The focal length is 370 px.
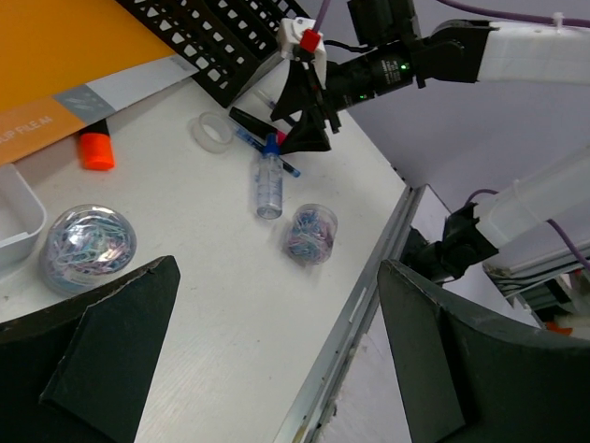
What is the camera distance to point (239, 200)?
45.4 centimetres

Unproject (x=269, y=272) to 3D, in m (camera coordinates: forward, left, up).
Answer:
(0.432, 0.030, -0.060)

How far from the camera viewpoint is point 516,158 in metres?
0.75

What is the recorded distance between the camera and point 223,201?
0.44m

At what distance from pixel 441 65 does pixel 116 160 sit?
1.223 ft

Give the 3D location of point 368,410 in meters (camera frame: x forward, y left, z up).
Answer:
(0.428, -0.087, -0.223)

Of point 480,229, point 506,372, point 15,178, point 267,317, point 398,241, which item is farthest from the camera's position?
point 398,241

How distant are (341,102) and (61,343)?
451 millimetres

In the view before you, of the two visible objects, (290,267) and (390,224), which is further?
(390,224)

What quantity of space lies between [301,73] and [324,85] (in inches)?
1.69

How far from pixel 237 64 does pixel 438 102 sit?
0.47 metres

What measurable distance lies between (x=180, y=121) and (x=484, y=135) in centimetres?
61.4

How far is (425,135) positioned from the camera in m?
0.80

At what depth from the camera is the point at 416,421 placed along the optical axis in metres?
0.10

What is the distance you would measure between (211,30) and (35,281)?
0.35 m

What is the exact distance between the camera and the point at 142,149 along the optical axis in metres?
0.39

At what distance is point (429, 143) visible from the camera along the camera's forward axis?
0.81 metres

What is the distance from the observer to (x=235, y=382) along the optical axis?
0.34m

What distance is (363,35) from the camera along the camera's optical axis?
1.444ft

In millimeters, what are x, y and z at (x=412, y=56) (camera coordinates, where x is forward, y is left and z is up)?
(428, -137, 192)

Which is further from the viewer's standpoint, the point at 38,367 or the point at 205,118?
the point at 205,118

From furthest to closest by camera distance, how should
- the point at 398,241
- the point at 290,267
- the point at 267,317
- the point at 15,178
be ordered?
the point at 398,241 > the point at 290,267 > the point at 267,317 > the point at 15,178

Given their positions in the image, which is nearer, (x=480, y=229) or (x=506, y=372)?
(x=506, y=372)
